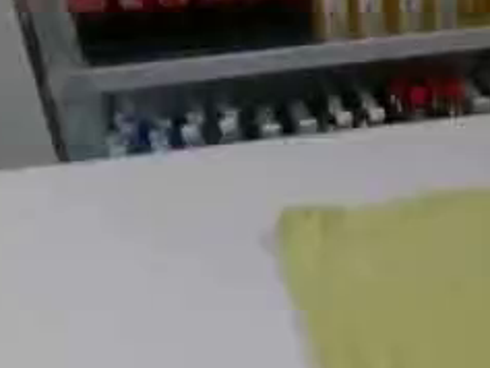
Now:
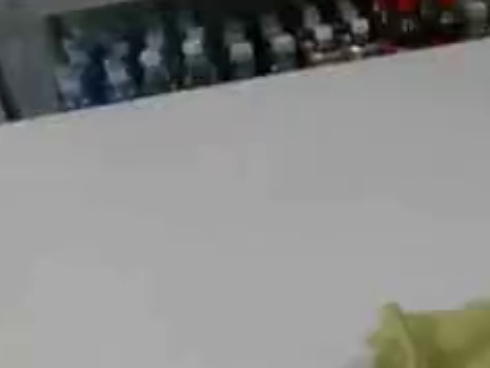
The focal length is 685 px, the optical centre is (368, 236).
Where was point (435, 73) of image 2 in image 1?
[418, 140]
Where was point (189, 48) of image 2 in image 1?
[224, 125]
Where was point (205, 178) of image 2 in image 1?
[230, 204]
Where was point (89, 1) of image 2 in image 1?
[143, 81]
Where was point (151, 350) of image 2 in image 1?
[181, 305]
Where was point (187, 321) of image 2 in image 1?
[208, 290]
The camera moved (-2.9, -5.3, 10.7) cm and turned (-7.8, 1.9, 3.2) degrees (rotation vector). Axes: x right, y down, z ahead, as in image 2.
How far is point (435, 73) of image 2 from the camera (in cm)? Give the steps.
Match in image 1: (418, 140)
Lens distortion: small
With the camera's turn undone = (418, 140) rotated by (7.8, -1.9, -3.2) degrees = (388, 41)
Shift in x = 388 − 435 = -47 px
Pixels from centre = 388 − 368 = 20 px
Depth = (focal length × move right − pixels from centre × move ahead) ÷ shift = (685 × (-2.9) − 20 × 10.7) ÷ (-47) = (-1986.5 − 214) ÷ (-47) = -2200.5 ÷ (-47) = 46.8 cm
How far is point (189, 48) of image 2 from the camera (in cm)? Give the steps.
Match in image 1: (224, 125)
Lens distortion: small
With the camera's turn undone = (224, 125) rotated by (7.8, -1.9, -3.2) degrees = (186, 35)
Shift in y = 35 − 48 = -13 px
Pixels from centre = 35 − 236 = -201 px
Depth = (focal length × move down − pixels from centre × move ahead) ÷ shift = (685 × (-5.3) − (-201) × 10.7) ÷ (-13) = (-3630.5 − (-2150.7)) ÷ (-13) = -1479.8 ÷ (-13) = 113.8 cm
